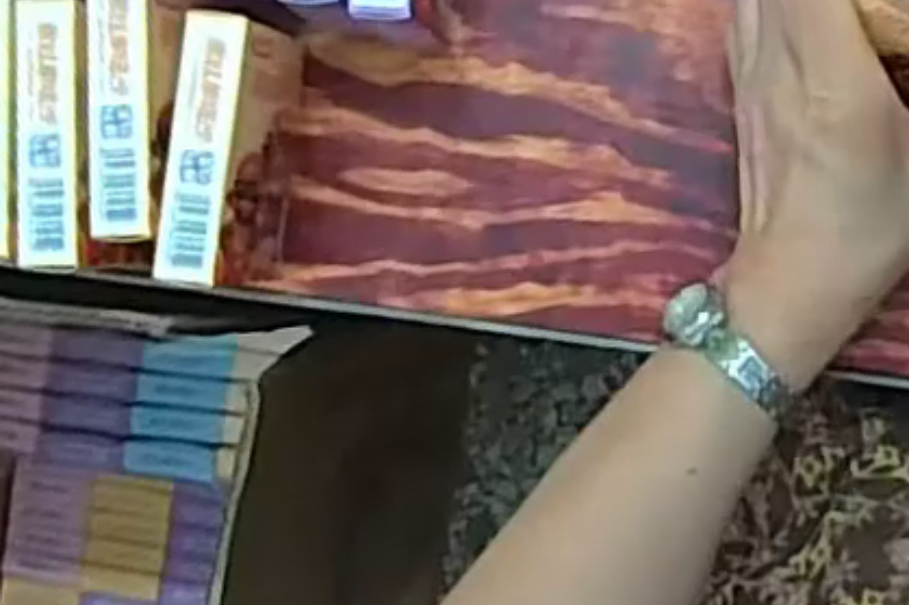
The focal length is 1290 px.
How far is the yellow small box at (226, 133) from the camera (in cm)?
46.2
